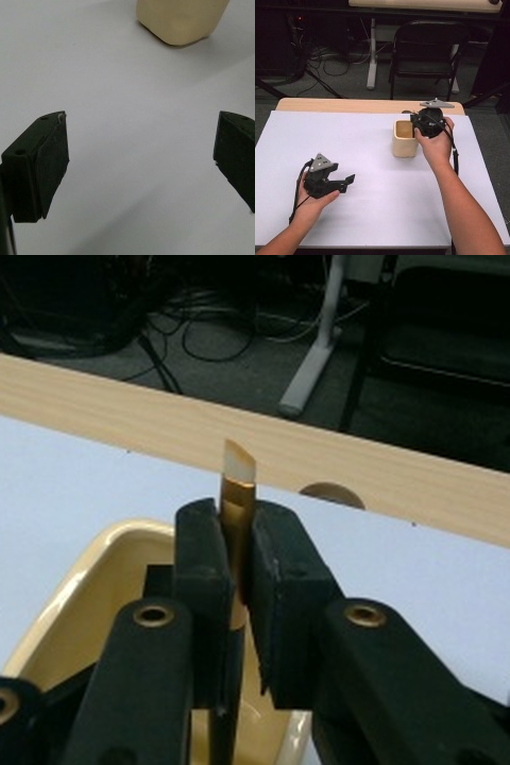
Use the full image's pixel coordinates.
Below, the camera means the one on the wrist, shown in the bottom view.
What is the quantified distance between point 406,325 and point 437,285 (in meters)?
0.191

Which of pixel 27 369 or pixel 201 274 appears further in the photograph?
pixel 201 274

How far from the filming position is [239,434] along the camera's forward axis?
40.6cm

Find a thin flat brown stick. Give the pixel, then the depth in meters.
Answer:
(237, 494), 0.100 meters

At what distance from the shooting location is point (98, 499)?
12.47 inches

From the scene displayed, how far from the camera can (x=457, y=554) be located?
1.008 feet

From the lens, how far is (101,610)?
0.168m

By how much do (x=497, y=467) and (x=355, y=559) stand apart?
4.207 ft

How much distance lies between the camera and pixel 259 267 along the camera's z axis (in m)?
1.962

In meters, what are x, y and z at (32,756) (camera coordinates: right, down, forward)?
(-0.025, 0.028, 0.051)

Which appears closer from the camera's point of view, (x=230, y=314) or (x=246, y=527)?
(x=246, y=527)

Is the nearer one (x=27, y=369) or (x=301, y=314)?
(x=27, y=369)

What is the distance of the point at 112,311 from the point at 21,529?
1500 mm

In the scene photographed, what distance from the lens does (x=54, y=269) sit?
1.455m

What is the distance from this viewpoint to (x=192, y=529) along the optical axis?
0.307 ft

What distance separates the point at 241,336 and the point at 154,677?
1.889 m

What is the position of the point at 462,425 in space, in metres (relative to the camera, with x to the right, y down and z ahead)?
(0.613, -0.254, 1.545)

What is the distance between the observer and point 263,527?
0.311 feet
